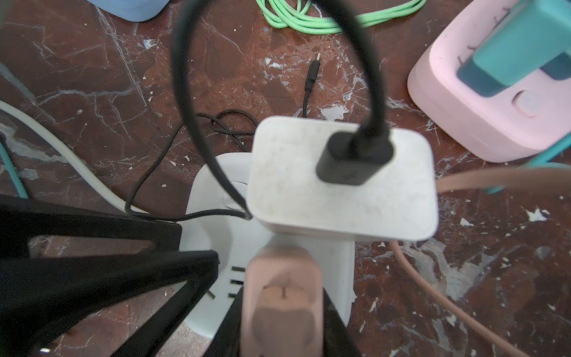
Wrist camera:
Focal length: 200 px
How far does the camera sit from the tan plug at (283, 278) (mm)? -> 65 millimetres
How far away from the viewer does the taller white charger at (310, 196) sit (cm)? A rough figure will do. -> 6 centimetres
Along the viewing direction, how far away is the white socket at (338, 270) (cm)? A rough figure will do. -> 11 centimetres
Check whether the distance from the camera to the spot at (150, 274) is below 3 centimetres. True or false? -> false
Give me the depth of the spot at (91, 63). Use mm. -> 174 millimetres
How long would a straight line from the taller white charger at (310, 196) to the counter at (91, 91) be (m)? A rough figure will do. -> 0.22 metres
